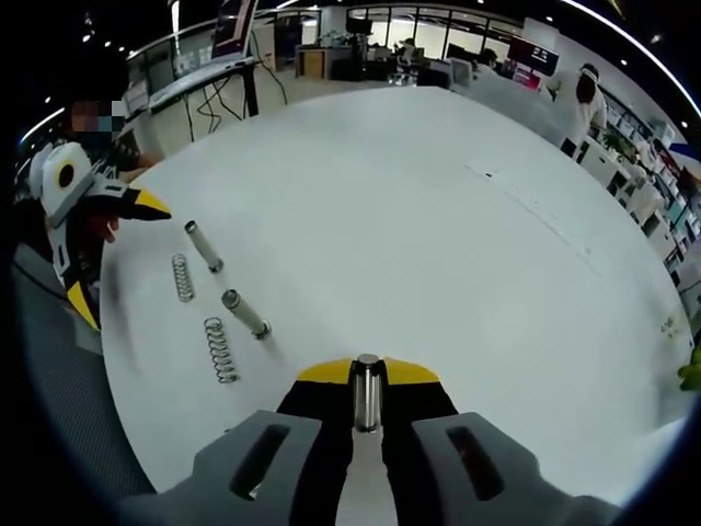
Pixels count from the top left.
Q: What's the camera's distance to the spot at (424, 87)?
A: about 733 mm
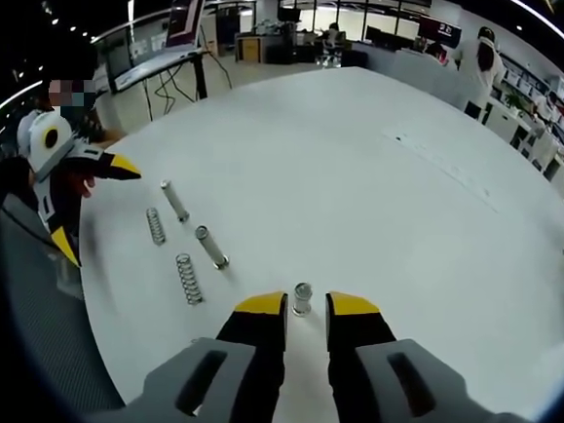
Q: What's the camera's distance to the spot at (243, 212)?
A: about 244 mm
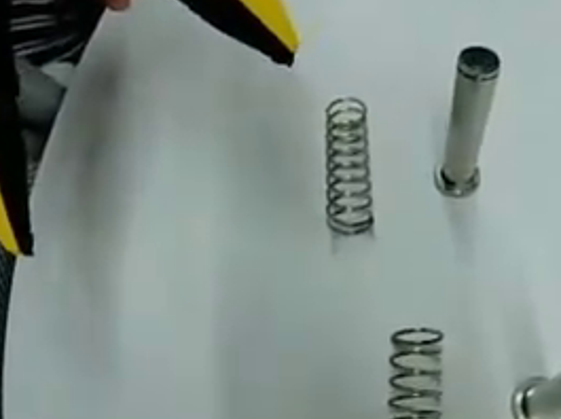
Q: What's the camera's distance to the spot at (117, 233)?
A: about 180 mm
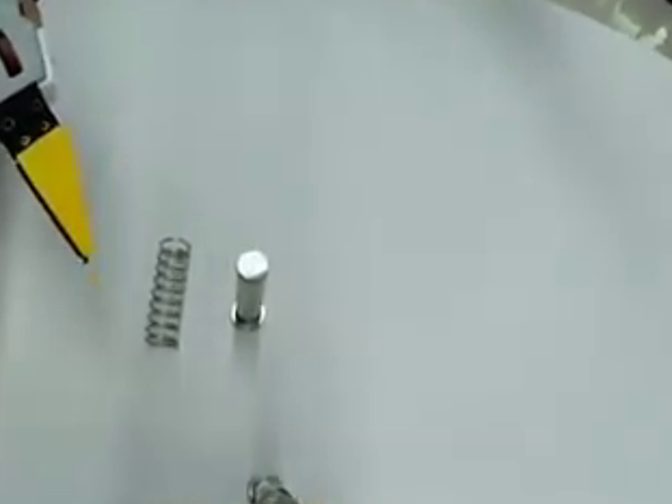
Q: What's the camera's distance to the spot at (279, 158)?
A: about 264 mm
